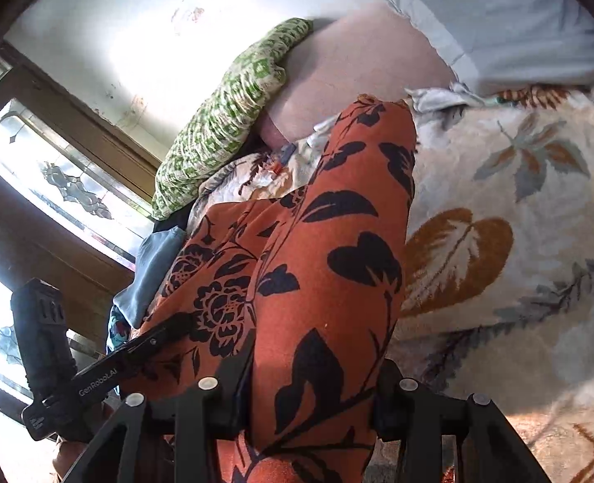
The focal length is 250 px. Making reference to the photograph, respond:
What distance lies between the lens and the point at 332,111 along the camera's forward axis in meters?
0.484

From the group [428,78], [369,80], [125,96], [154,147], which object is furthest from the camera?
[154,147]

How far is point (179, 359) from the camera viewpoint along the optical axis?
0.173 meters

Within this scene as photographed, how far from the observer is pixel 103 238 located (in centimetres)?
99.7

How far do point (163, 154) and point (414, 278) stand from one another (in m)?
1.451

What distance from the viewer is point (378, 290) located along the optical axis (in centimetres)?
8.7

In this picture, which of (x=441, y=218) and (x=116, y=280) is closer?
(x=441, y=218)

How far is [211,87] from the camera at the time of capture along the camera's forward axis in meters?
0.865

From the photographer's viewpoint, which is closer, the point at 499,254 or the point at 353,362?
the point at 353,362

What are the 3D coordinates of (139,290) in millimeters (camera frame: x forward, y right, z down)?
(626, -458, 130)

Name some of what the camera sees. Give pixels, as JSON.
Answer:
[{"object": "window", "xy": [65, 183]}]

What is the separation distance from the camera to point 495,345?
0.141m

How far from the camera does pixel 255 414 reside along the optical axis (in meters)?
0.069

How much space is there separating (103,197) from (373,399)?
4.623ft

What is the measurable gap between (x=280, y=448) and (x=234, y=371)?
33mm

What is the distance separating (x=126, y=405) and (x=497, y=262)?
0.888 ft

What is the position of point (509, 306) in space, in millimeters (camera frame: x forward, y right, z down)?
(146, 171, 47)

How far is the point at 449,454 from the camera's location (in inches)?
4.04
